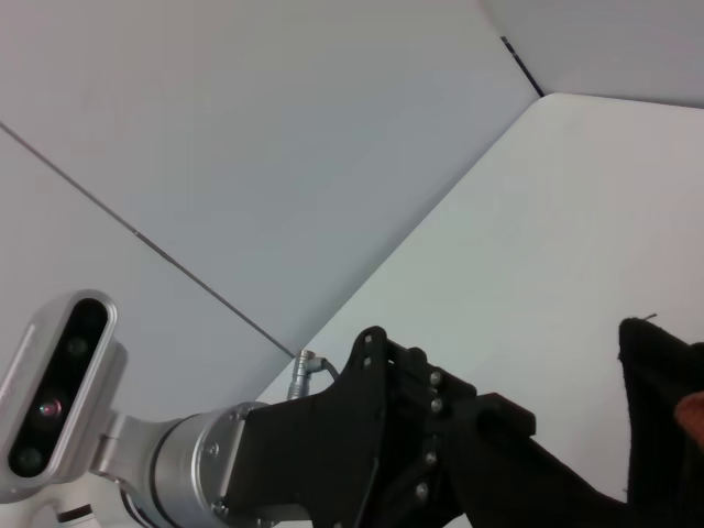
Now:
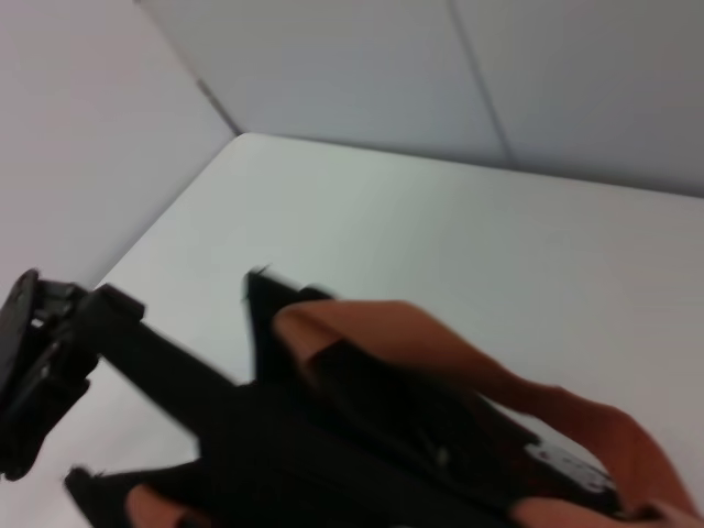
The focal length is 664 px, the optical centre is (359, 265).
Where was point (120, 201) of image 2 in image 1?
[414, 171]
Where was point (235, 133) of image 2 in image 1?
[539, 94]
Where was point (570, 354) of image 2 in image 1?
out of view
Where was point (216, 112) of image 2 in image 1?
[520, 70]
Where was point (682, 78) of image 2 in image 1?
out of view
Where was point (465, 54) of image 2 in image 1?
out of view
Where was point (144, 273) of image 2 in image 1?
[437, 248]
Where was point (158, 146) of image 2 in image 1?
[457, 111]
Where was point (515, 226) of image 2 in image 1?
out of view
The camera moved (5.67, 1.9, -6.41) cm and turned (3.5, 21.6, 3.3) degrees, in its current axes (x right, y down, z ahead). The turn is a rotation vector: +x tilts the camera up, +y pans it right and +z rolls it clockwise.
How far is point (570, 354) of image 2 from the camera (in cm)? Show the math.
Match in image 1: out of view, so can't triangulate
Depth by eye ≈ 41.5 cm
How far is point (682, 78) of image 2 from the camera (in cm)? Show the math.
Match in image 1: out of view, so can't triangulate
Depth by eye ≈ 38.7 cm
